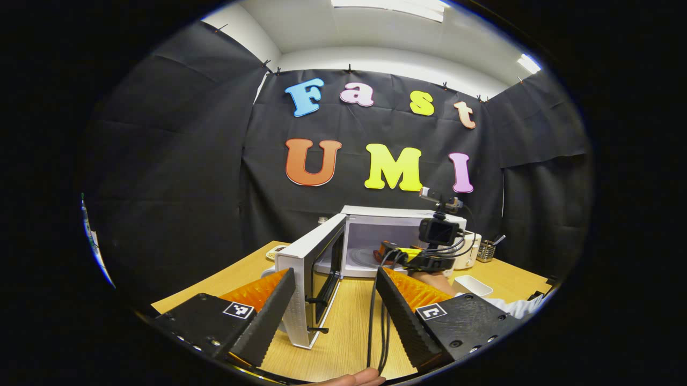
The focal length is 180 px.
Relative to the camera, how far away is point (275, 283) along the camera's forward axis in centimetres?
11.3

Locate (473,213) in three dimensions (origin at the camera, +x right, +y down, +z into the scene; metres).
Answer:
(0.829, 0.122, 0.848)

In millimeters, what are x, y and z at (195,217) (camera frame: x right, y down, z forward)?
(-666, 113, 568)

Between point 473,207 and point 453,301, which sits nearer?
point 453,301

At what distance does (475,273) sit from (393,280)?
2.015ft

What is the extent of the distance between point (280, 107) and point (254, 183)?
55.7cm

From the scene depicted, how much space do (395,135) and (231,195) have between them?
3.287 ft

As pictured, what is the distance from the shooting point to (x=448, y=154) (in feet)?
2.93

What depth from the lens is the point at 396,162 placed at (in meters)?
0.93

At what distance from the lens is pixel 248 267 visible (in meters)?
0.47

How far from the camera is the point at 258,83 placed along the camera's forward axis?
791 mm

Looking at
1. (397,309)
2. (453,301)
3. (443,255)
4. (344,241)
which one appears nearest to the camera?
(453,301)

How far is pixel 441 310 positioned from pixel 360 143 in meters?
0.96

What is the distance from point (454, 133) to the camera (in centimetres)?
88.8

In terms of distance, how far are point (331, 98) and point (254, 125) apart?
0.51 m

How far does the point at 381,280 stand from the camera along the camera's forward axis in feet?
0.43

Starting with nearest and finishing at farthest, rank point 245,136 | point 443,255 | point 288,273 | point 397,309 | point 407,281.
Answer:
point 397,309, point 407,281, point 288,273, point 443,255, point 245,136

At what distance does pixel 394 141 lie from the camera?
3.072ft

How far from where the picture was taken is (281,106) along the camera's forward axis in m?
0.89

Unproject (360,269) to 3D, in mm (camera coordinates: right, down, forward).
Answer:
(61, 263, 492)

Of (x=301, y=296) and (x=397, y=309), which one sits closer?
(x=397, y=309)

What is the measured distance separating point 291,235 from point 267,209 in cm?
20.7

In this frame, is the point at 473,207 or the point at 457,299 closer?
the point at 457,299
